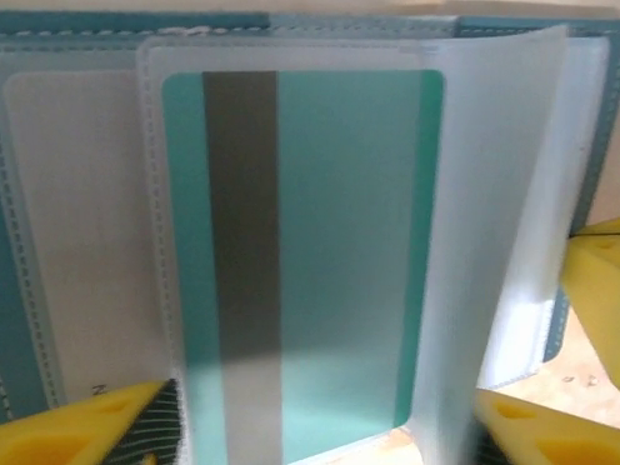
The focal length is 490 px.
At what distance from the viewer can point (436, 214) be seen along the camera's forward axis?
118 mm

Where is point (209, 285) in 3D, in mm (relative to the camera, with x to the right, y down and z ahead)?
(-20, 11, 98)

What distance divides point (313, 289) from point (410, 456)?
0.078 meters

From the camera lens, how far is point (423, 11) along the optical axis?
0.104m

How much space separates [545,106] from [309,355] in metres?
0.084

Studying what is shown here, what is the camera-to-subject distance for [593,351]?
17.8cm

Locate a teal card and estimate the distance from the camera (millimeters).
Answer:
(349, 264), 111 millimeters

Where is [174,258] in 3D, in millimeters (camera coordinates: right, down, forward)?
(-26, 5, 94)

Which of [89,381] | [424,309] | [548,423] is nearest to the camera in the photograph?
[548,423]

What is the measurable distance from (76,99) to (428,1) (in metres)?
0.073

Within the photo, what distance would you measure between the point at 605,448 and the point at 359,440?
7.6 centimetres

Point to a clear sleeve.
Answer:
[495,239]

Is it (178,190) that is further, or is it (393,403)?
(393,403)

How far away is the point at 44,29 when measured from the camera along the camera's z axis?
76mm

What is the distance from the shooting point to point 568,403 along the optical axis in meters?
0.182

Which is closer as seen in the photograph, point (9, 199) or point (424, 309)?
point (9, 199)

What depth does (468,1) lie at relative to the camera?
10.8 centimetres

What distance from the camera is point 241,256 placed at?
0.325 ft

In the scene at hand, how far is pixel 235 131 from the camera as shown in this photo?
9.0 cm
